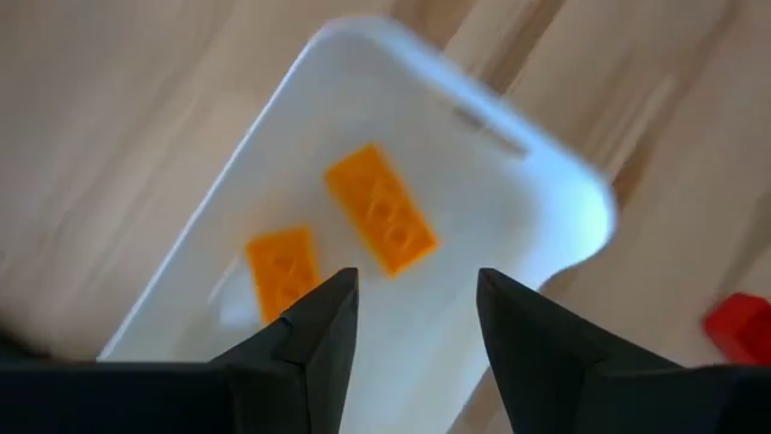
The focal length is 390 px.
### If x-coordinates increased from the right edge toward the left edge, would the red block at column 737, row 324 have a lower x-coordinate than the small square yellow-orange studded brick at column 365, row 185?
yes

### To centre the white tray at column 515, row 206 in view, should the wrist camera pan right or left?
right

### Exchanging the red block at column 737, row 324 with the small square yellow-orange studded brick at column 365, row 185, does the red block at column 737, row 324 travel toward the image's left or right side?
left

